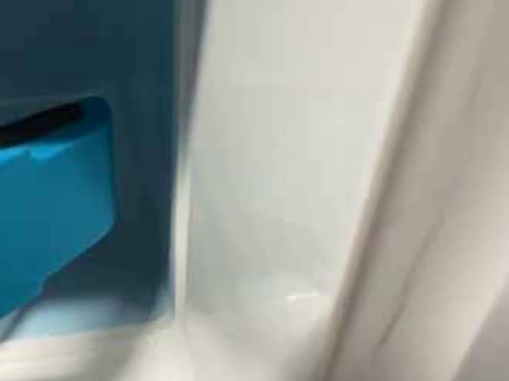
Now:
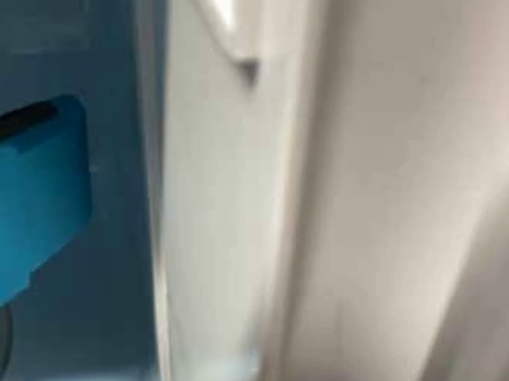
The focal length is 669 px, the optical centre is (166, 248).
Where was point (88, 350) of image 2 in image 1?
[92, 272]
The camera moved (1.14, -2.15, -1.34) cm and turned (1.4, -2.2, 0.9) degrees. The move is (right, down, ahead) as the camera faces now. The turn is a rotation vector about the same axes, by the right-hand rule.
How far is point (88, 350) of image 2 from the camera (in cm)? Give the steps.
In image 1: (92, 272)
Lens distortion: small
Without the rotation = (92, 272) rotated by (-1.4, 2.2, -0.9) degrees = (118, 289)
Shift in y = 289 - 350 = -61 px
Pixels from centre = 289 - 248 = 41 px
Depth = (focal length * move down - pixels from centre * move ahead) / shift = (669 * (-2.15) - 41 * (-1.34)) / (-61) = (-1438.35 - (-54.94)) / (-61) = -1383.41 / (-61) = 22.7 cm
